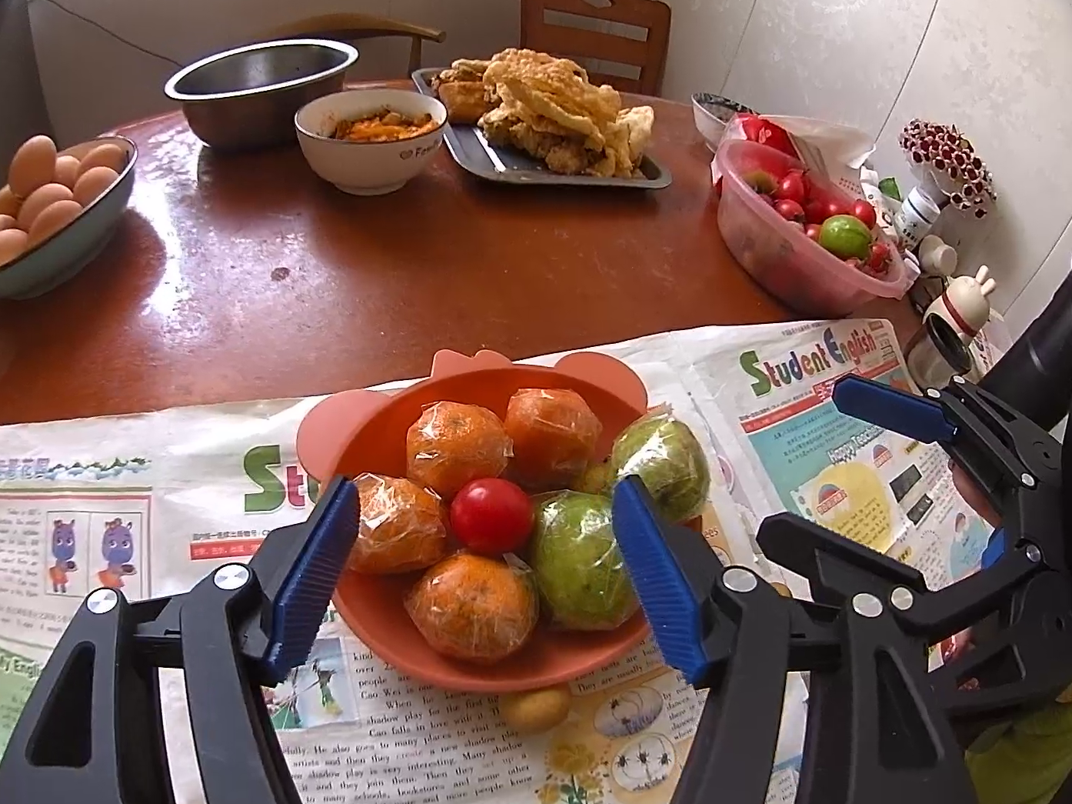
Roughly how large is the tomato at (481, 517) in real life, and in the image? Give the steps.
Actual size ≈ 3.0 cm
Edges: (449, 517), (534, 517)
Size in pixels = 534 - 449 = 85 px
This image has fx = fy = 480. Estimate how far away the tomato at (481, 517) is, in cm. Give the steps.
Depth = focal length * actual size / size in pixels = 480 * 3.0 / 85 = 16.9 cm
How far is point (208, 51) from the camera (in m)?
0.766
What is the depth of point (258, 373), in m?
0.227
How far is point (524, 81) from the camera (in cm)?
35.9
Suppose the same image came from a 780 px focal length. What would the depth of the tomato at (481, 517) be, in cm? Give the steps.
Depth = focal length * actual size / size in pixels = 780 * 3.0 / 85 = 27.5 cm
